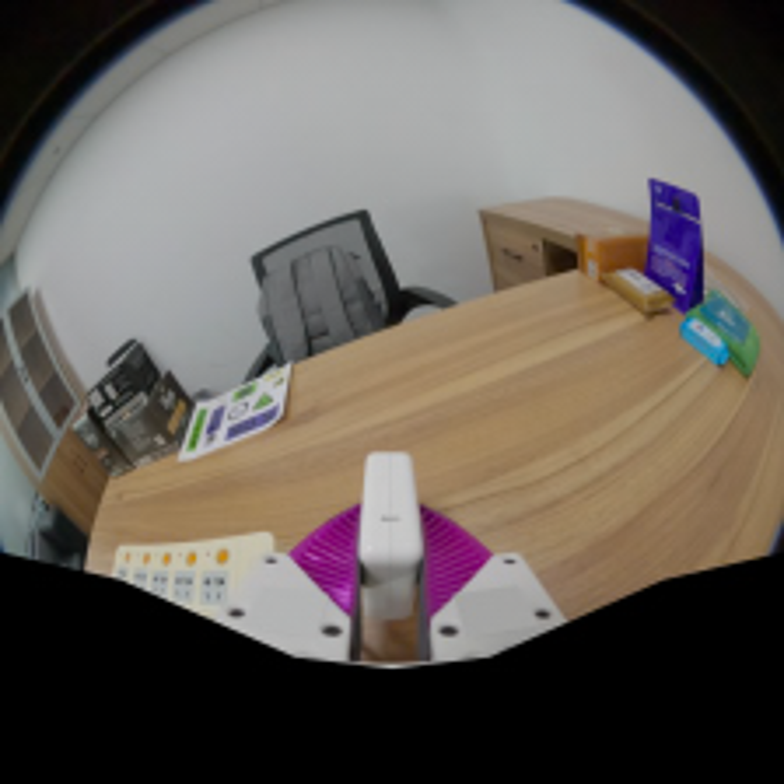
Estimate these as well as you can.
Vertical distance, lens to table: 20.6 cm
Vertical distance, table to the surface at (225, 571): 3.4 cm
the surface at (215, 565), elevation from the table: 3.3 cm
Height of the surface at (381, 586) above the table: 8.3 cm
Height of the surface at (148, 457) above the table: 1.5 cm
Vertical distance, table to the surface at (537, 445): 0.0 cm
